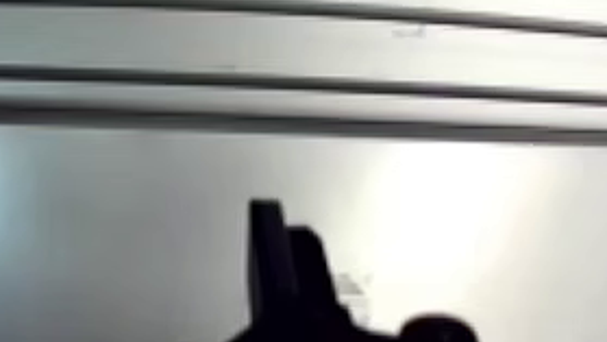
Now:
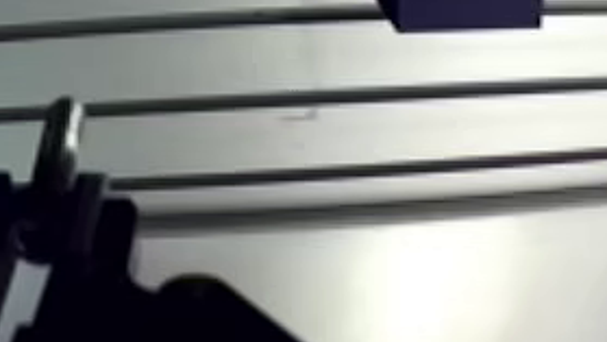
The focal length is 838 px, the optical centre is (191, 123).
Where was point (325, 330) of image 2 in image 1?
[402, 246]
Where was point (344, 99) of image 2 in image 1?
[449, 21]
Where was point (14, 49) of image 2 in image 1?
out of view
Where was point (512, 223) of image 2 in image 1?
[577, 155]
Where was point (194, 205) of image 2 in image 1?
[303, 109]
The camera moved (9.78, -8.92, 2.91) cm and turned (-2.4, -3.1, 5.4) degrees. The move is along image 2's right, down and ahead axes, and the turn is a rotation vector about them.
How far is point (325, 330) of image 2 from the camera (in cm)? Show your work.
Same point in image 1: (402, 246)
Lens distortion: too large to triangulate
Estimated depth ≈ 53.7 cm
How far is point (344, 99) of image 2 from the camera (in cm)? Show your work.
Same point in image 1: (449, 21)
Lens distortion: too large to triangulate
Estimated depth ≈ 47.8 cm
